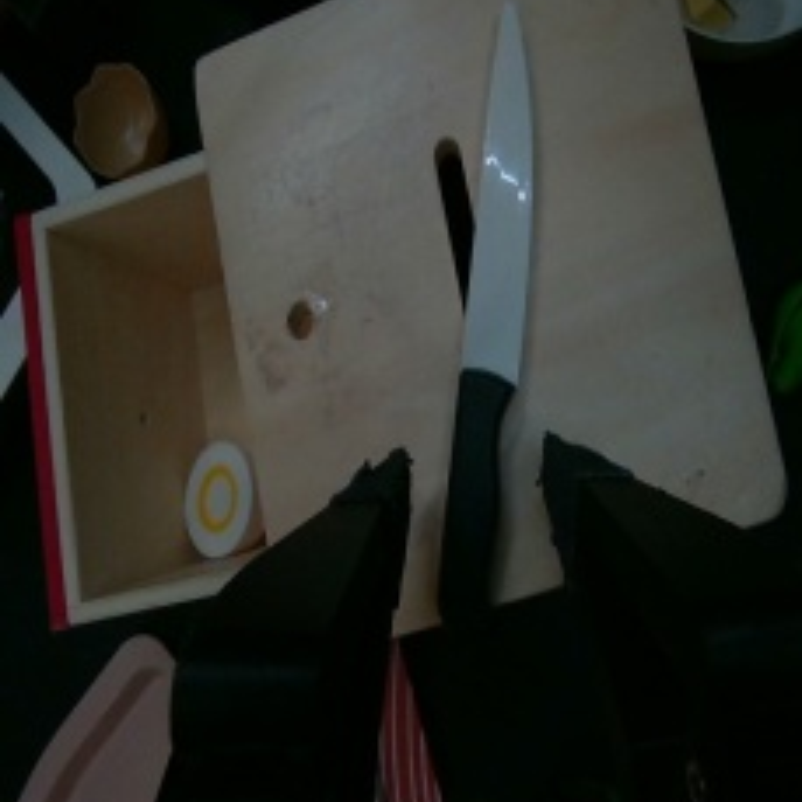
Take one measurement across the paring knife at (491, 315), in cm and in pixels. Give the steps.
True size ≈ 1.7 cm
Opposite edges: (466, 313), (525, 319)
Size in the image = √((525 − 466)² + (319 − 313)²) = 59 px
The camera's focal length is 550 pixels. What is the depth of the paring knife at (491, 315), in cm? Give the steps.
Distance from the camera = focal length × true size / size in the image = 550 × 1.7 / 59 = 15.8 cm
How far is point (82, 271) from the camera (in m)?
0.214
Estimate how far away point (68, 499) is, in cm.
19.5
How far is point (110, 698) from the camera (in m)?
0.279
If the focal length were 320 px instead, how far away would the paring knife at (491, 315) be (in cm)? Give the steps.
Distance from the camera = focal length × true size / size in the image = 320 × 1.7 / 59 = 9.2 cm
